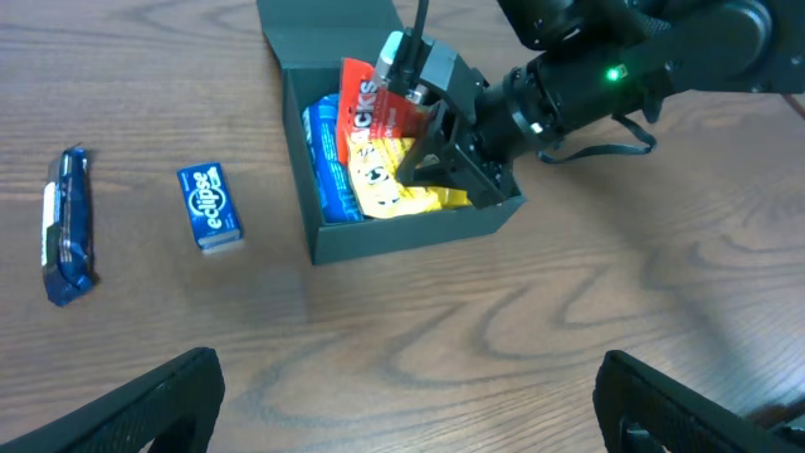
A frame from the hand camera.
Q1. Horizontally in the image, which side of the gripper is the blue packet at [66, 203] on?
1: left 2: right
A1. 1

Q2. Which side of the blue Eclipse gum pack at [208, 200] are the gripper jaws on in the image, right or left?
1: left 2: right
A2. 2

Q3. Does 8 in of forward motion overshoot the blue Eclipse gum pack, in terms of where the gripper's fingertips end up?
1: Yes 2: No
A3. 2

